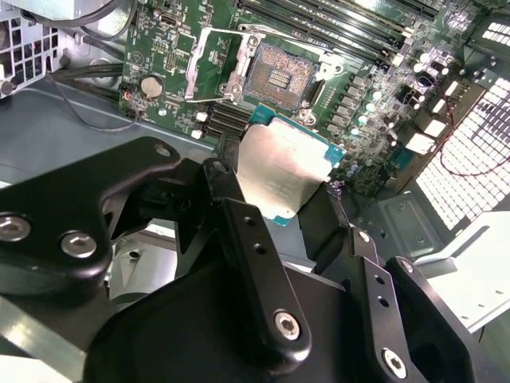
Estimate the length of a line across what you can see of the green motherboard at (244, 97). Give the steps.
True size ~ 29.7 cm
Edge pixels: (121, 97), (428, 97)
Size in pixels = 428 - 121 = 307 px
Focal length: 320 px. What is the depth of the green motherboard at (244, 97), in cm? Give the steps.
Depth = focal length * true size / size in pixels = 320 * 29.7 / 307 = 31.0 cm
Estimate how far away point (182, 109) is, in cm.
32.2
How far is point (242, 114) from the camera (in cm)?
32.1
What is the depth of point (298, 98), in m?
0.308
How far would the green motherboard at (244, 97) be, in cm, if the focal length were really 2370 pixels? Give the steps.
Depth = focal length * true size / size in pixels = 2370 * 29.7 / 307 = 229.3 cm
